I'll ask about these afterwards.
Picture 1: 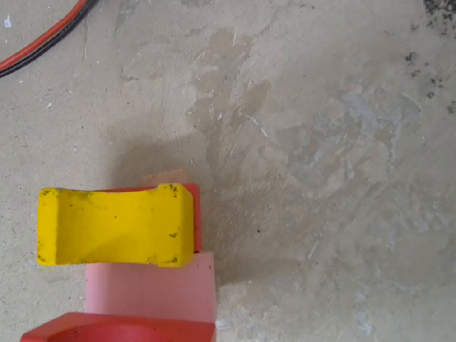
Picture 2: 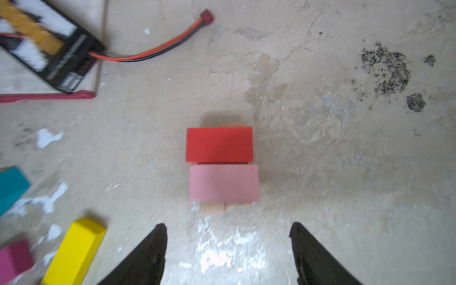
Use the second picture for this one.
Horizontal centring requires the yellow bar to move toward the right.
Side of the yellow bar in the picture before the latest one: left.
